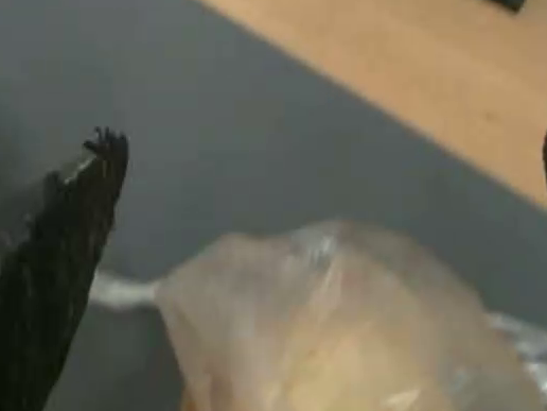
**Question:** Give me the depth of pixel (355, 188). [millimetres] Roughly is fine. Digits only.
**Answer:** 235

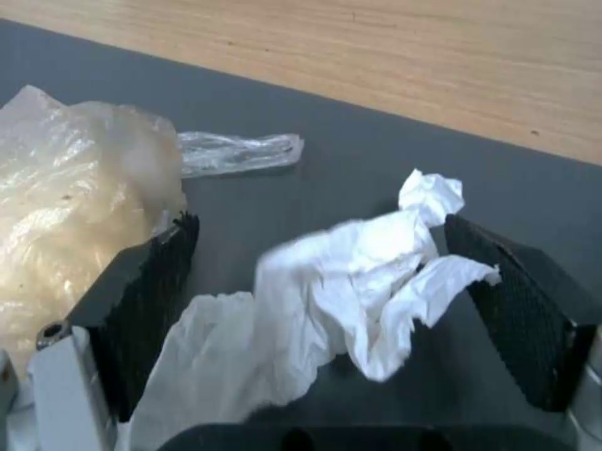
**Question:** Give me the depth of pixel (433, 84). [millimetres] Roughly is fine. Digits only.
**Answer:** 219

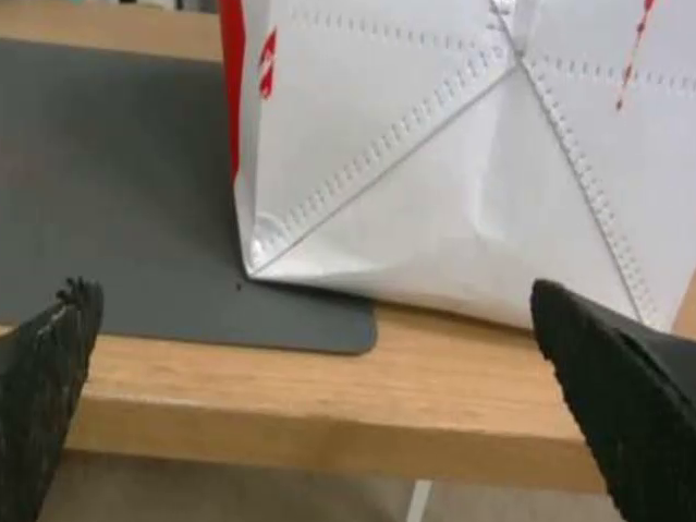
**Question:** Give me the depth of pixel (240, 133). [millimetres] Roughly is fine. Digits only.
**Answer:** 273

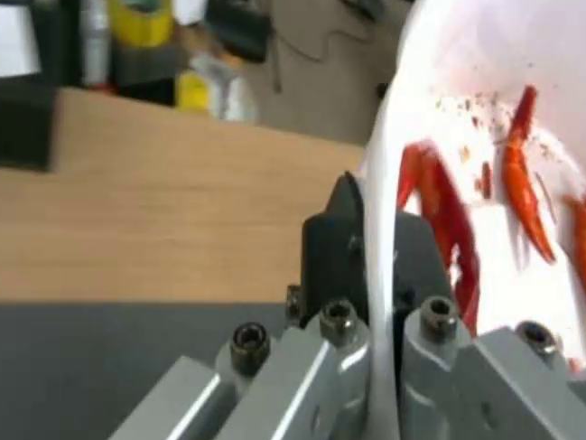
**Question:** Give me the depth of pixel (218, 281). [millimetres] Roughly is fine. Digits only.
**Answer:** 552

